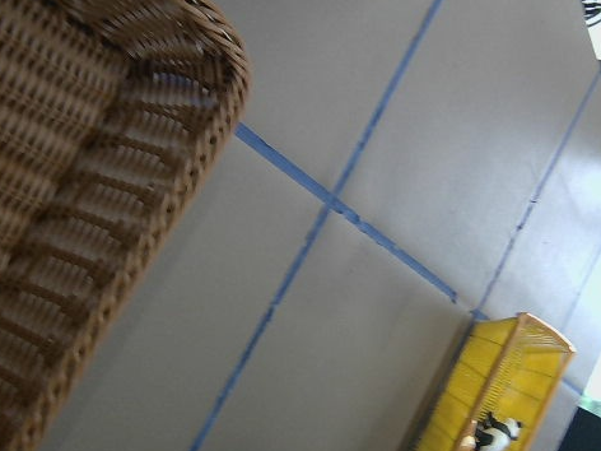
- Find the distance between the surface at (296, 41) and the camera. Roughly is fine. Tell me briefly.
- It's 429 mm away.
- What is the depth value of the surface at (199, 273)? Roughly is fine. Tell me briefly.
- Somewhere near 435 mm.
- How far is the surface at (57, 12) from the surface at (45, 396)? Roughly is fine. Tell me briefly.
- Best guess: 193 mm.
